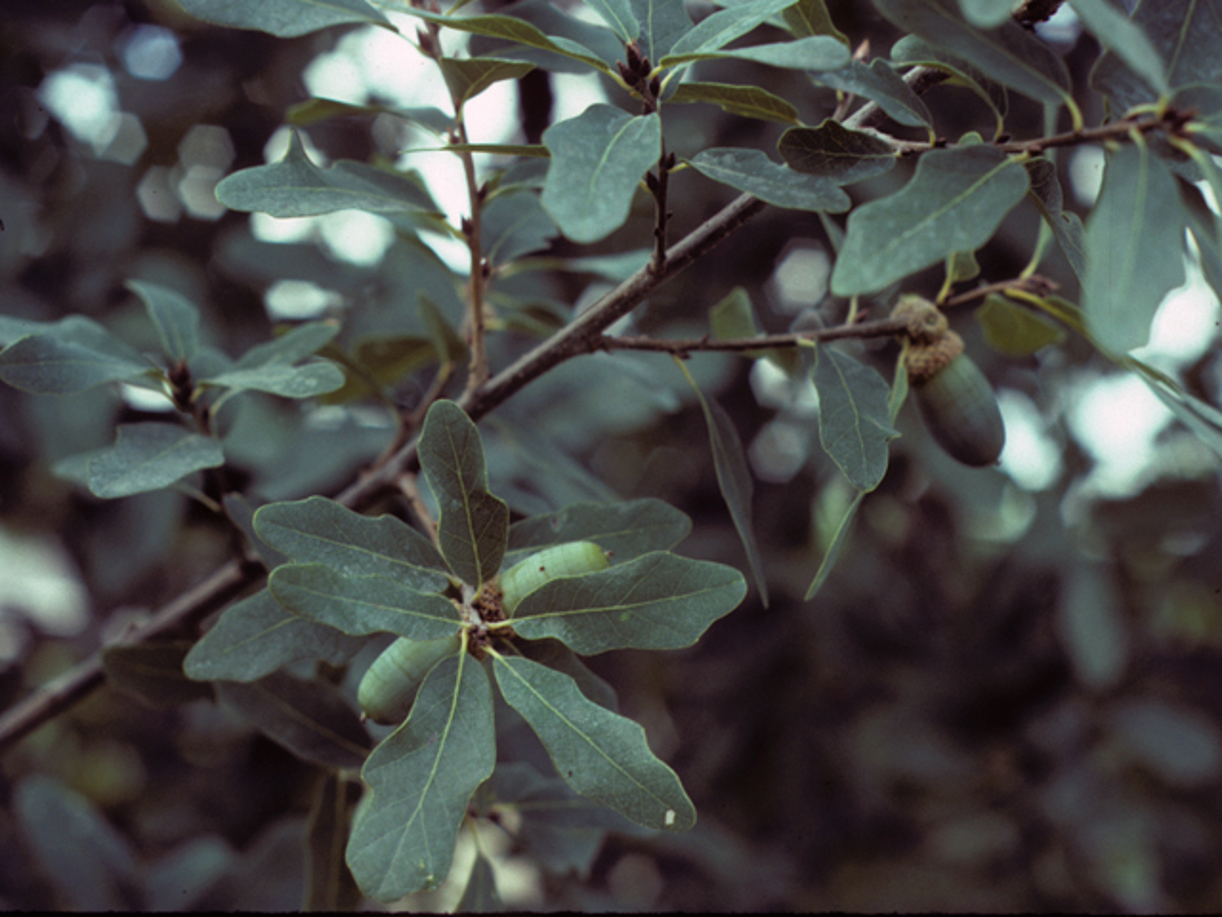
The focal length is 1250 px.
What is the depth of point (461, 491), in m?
0.183
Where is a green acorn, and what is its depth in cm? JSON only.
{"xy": [955, 400], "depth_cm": 21.1}
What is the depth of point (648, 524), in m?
0.207
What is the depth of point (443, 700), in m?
0.175
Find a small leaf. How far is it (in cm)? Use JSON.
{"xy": [732, 480], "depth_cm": 21.7}
